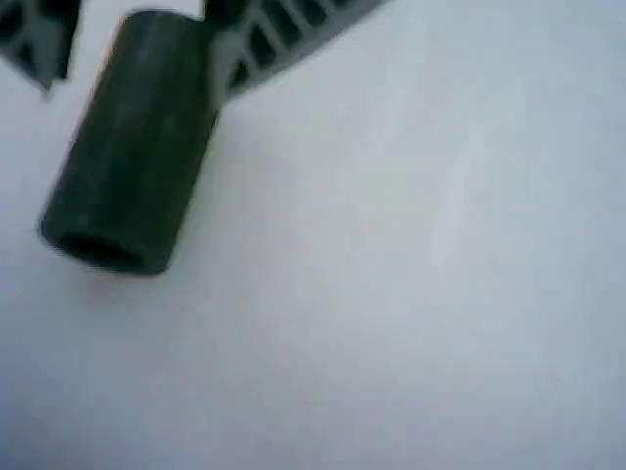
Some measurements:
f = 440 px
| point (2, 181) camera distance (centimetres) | 16.5 |
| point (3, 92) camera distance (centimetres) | 15.5 |
